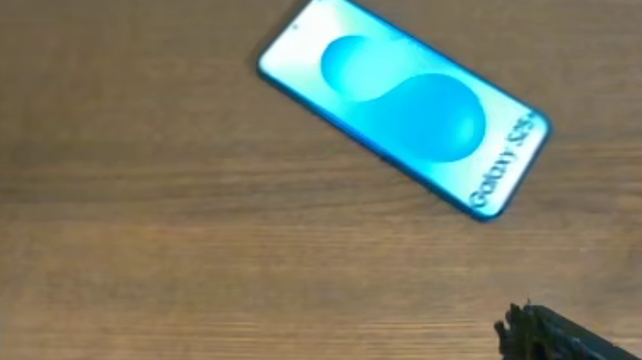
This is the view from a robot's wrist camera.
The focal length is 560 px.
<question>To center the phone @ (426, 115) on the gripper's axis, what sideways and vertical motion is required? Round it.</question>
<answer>right by 9 centimeters; down by 5 centimeters</answer>
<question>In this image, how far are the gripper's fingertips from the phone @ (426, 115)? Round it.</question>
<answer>24 centimeters</answer>
